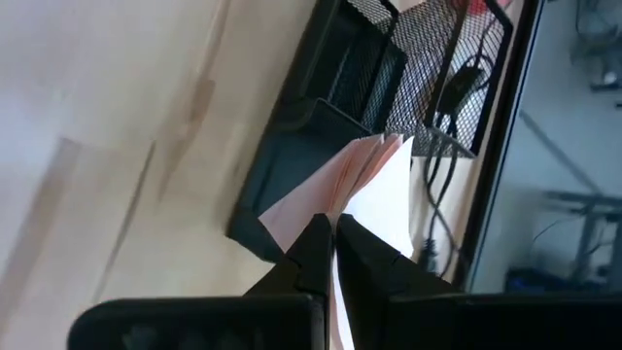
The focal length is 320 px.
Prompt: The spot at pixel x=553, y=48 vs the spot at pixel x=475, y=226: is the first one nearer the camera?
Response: No.

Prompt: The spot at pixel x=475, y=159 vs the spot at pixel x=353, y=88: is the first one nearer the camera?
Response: No.

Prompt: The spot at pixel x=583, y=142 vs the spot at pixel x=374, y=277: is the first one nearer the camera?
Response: No.

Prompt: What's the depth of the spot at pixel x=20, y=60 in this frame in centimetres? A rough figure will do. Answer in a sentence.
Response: The estimated depth of the spot at pixel x=20, y=60 from the camera is 16 cm.

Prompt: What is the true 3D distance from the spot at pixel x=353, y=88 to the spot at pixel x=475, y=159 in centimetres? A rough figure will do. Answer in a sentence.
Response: The actual distance between the spot at pixel x=353, y=88 and the spot at pixel x=475, y=159 is close to 22 cm.

